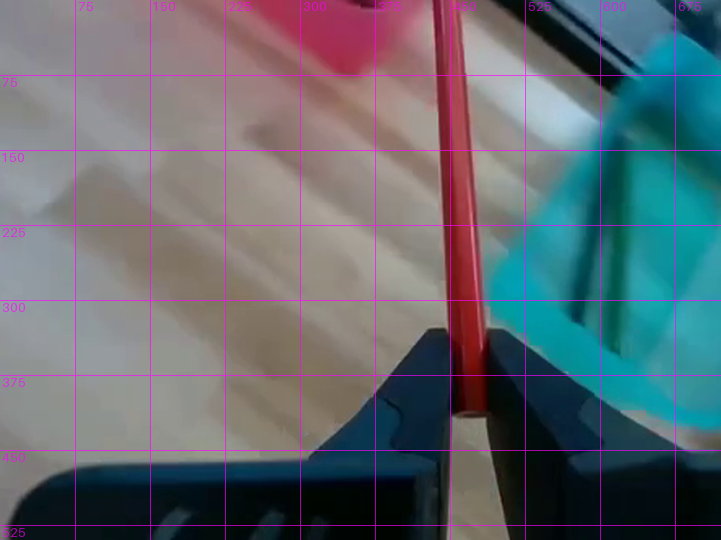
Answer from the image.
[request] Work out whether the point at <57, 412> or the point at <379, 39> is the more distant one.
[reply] point at <379, 39>
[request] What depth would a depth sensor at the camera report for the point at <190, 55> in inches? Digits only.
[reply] 11.8
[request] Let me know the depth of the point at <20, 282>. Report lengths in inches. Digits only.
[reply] 10.2
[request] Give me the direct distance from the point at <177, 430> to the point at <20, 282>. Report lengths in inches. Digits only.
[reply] 3.9
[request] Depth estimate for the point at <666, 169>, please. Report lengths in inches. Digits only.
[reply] 13.0
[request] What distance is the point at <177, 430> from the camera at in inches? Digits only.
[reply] 9.9
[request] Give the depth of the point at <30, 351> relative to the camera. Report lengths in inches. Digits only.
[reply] 9.9
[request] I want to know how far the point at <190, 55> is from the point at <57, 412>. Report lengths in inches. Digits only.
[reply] 7.6
